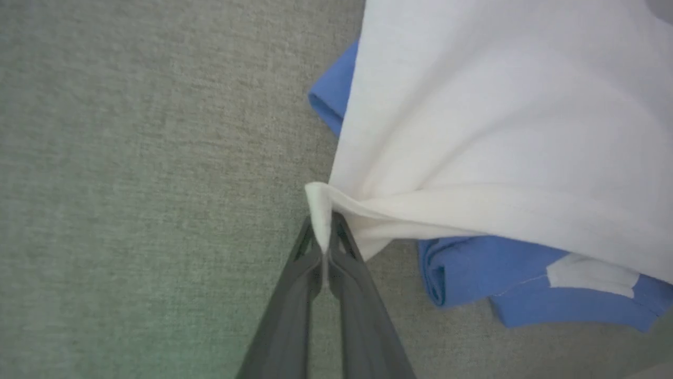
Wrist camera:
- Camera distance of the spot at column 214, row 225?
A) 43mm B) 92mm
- B
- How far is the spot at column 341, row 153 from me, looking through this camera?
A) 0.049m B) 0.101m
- B
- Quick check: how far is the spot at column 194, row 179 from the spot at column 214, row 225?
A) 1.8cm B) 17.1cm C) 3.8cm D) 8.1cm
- A
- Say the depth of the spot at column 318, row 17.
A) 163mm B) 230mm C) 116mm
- C
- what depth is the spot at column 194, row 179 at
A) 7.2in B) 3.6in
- B
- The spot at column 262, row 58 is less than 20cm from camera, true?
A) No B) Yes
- B
